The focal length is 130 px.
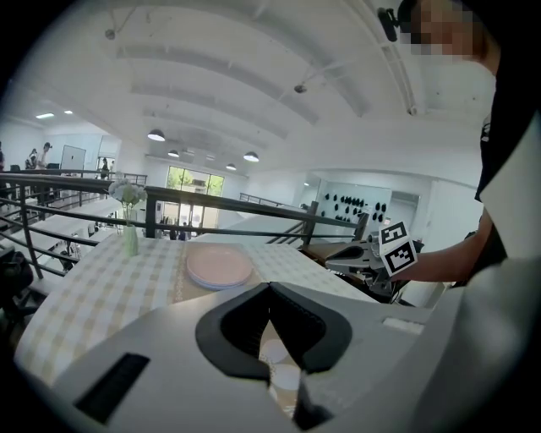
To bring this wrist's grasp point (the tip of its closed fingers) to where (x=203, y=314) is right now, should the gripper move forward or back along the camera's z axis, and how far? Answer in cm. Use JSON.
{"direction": "back", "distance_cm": 5.2}

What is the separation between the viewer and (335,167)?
9.919 ft

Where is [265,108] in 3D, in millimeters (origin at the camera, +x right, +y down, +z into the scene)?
(-128, -3060, 2887)

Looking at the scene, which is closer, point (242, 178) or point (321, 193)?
point (321, 193)

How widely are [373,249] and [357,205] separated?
4688 mm

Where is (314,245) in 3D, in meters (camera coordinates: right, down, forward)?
(0.505, 0.297, 1.369)

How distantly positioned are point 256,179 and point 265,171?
0.606 m

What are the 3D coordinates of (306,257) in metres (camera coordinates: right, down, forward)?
(0.257, 0.268, 0.855)

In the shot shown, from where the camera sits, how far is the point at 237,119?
3393 mm

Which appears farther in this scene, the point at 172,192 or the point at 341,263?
the point at 172,192

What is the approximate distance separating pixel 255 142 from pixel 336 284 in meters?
5.318

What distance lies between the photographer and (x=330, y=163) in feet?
10.326

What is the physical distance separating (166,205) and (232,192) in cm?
297.8

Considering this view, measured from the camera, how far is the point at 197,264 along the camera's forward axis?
45.4 cm

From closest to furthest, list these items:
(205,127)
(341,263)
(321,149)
(341,263)
(321,149)
(205,127)

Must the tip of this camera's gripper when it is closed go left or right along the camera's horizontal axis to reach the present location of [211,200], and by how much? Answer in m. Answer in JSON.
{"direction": "left", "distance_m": 0.372}

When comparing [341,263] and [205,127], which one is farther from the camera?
[205,127]

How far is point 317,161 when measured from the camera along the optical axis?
345.5 cm

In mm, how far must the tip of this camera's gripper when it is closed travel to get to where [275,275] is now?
499

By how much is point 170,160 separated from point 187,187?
61.24 inches

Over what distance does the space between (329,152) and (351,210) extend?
7.206ft

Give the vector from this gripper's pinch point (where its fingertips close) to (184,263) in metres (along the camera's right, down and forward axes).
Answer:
(-0.364, 0.133, 0.355)

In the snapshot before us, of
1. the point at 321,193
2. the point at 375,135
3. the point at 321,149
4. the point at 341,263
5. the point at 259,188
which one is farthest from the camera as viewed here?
the point at 259,188

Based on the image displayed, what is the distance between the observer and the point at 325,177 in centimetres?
446.0

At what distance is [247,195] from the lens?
5751 mm

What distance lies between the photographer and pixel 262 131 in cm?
391.9

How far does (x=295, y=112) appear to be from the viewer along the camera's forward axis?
2894 millimetres
